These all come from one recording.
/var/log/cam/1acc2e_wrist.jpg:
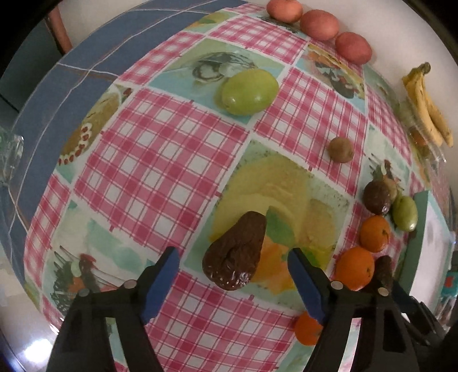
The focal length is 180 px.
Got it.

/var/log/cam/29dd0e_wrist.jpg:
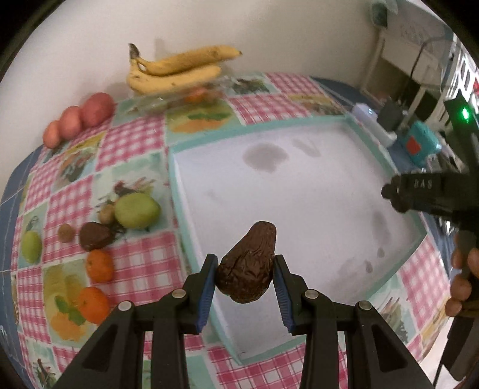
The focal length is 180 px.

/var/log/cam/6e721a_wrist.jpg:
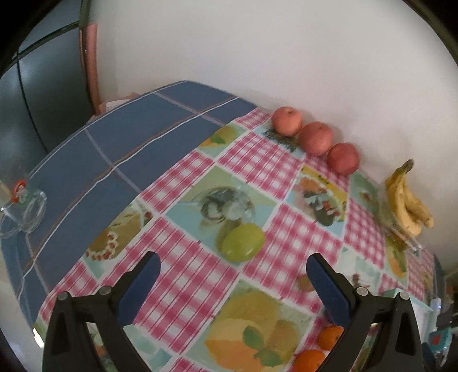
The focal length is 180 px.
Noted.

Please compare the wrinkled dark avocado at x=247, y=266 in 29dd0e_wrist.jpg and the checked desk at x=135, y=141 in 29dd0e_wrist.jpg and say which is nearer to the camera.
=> Checking the wrinkled dark avocado at x=247, y=266 in 29dd0e_wrist.jpg against the checked desk at x=135, y=141 in 29dd0e_wrist.jpg, the one with less depth is the wrinkled dark avocado.
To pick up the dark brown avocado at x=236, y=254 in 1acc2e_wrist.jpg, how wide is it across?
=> In reality, the dark brown avocado at x=236, y=254 in 1acc2e_wrist.jpg is 28 mm wide.
